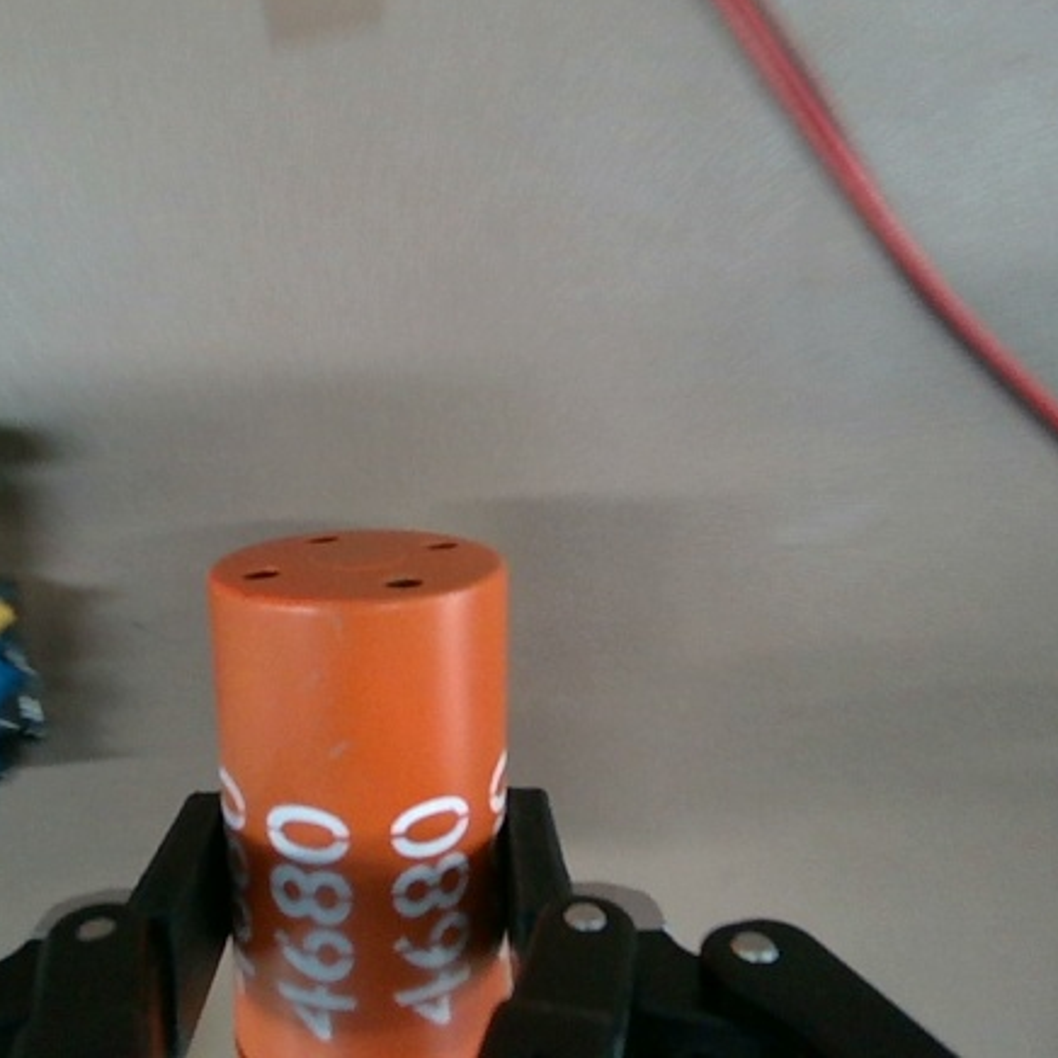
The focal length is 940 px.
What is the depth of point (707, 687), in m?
0.21
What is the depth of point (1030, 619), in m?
0.20
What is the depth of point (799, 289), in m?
0.19
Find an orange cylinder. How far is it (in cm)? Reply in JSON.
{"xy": [357, 639], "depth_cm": 12.2}
